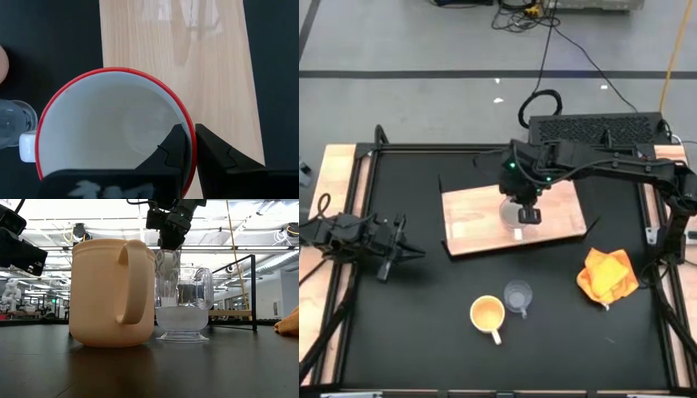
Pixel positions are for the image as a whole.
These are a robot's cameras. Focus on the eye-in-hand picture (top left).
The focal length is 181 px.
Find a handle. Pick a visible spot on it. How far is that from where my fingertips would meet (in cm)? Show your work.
Where the fingertips would meet: at (188, 131), depth ≈ 10.9 cm
Handle: at (25, 147), depth ≈ 11.3 cm
Ahead = object depth − fingertip depth = 11.3 − 10.9 = 0.4 cm
Right of the fingertips ≈ -10.3 cm
Down from the fingertips ≈ 1.1 cm
Distance = √(ahead² + right² + down²) = √(0.4² + (-10.3)² + 1.1²) = 10.4 cm
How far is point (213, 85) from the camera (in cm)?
24.8
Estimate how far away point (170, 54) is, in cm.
24.7
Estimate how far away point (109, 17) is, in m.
0.24
